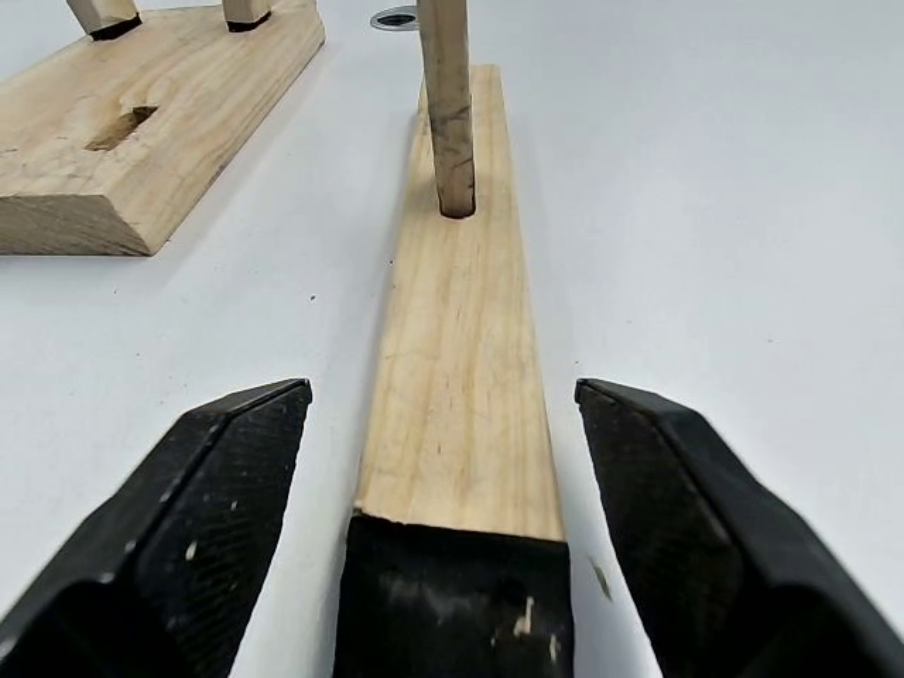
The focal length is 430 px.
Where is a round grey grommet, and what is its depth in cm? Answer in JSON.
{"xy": [390, 21], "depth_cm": 31.6}
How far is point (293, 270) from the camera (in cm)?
15.3
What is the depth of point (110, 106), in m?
0.185
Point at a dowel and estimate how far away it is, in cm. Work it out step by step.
Location: (454, 130)
Opposite edges: (429, 110), (471, 106)
Apparent size = √((471 − 429)² + (110 − 106)²) = 42 px
Actual size ≈ 1.0 cm
Distance = focal length × actual size ÷ apparent size = 430 × 1.0 ÷ 42 = 10.2 cm
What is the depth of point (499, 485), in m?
0.081
